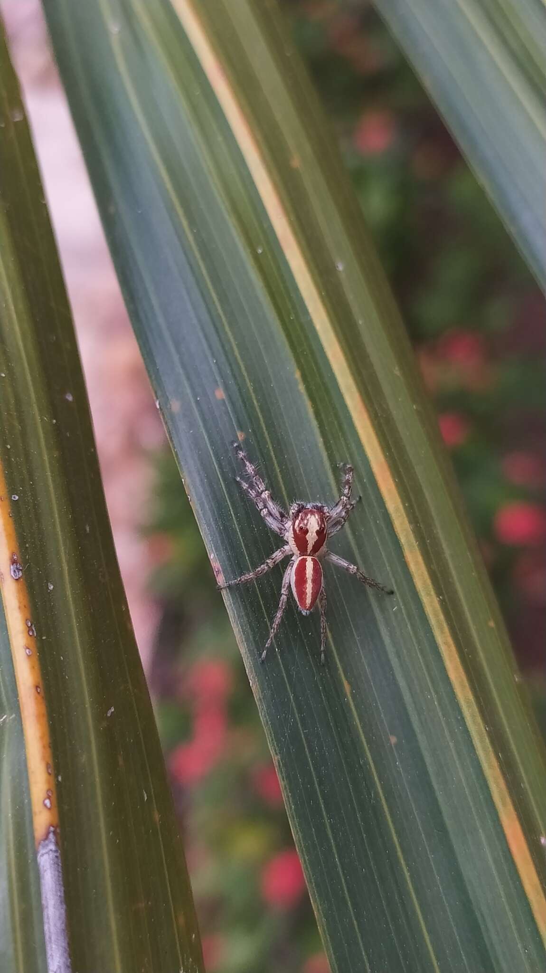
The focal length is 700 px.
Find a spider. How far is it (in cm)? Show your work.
Position in the image: (300, 546)
Edges: (238, 443), (324, 661)
Apparent size = √((324 − 238)² + (661 − 443)²) = 234 px
True size ≈ 2.2 cm
Distance from the camera = focal length × true size / apparent size = 700 × 2.2 / 234 = 6.6 cm
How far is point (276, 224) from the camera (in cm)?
6.3
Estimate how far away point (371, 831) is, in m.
0.06
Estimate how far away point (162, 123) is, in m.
0.07
